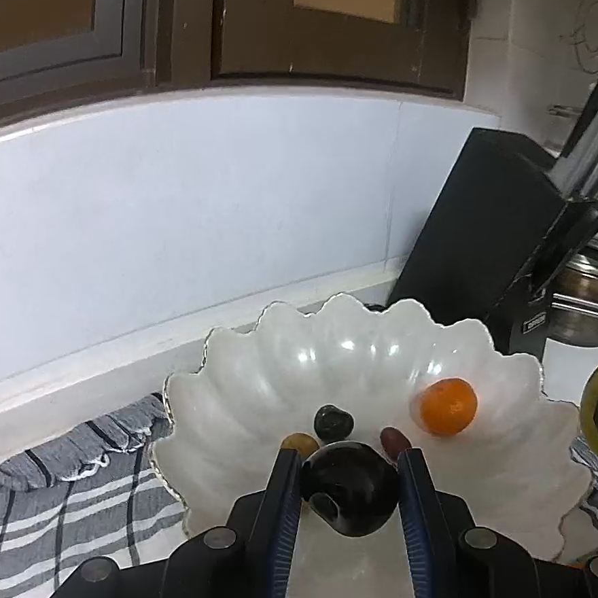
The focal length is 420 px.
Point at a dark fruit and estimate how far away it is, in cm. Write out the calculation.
Pixel: (348, 482)
Opposite edges: (313, 454), (387, 518)
Size in pixels = sqrt((387 - 313)^2 + (518 - 454)^2) = 98 px
Real size ≈ 2.8 cm
Depth = focal length * real size / size in pixels = 420 * 2.8 / 98 = 12.0 cm
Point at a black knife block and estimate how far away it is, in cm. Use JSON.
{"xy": [499, 234], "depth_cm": 31.9}
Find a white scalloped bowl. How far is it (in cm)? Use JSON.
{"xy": [261, 384], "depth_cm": 33.2}
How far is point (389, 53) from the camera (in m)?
0.398
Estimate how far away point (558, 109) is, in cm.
38.3
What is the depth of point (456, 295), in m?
0.379
